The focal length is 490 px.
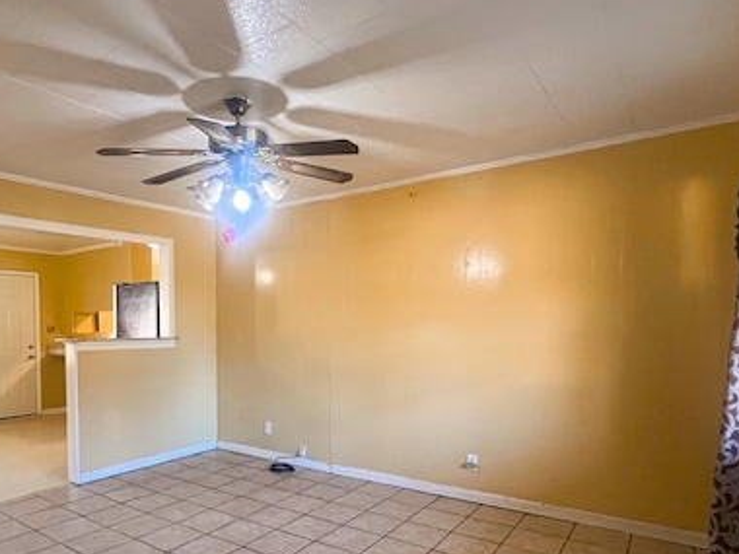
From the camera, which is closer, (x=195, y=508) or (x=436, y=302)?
(x=195, y=508)

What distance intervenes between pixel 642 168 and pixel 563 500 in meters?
2.27

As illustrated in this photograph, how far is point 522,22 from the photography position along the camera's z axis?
2.18m

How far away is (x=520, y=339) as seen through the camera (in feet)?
12.2

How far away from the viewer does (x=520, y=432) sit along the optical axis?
3641mm

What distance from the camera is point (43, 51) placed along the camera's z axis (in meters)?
2.10

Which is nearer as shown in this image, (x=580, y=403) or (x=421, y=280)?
(x=580, y=403)

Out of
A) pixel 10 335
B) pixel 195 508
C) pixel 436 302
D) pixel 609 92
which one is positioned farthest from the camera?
pixel 10 335

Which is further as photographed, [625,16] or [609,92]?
[609,92]

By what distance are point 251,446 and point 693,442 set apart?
147 inches

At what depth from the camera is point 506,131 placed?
10.9 ft

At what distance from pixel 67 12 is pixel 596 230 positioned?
320 centimetres

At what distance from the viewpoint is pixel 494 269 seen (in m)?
3.84

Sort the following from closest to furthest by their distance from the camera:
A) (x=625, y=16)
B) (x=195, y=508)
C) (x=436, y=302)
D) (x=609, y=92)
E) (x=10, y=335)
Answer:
(x=625, y=16)
(x=609, y=92)
(x=195, y=508)
(x=436, y=302)
(x=10, y=335)

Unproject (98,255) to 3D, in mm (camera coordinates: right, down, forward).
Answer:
(-3972, -287, 6819)

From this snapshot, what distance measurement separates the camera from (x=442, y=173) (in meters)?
4.09

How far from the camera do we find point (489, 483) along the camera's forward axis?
371 cm

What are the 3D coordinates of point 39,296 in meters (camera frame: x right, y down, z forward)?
(-5.06, 0.31, 6.99)

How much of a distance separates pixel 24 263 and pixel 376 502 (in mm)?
6394

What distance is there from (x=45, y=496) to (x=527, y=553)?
11.9 ft

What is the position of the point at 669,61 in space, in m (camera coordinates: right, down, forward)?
(1.33, -0.95, 2.59)

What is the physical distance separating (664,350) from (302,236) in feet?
9.83

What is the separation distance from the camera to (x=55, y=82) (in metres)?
2.35
